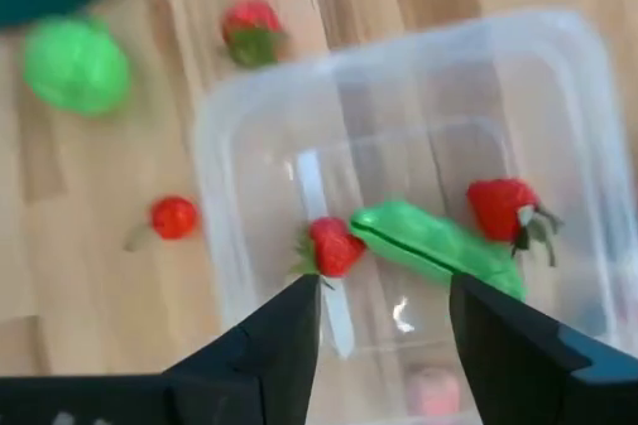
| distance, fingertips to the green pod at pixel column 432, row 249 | 9.5 cm |
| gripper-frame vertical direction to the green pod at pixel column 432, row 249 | down |
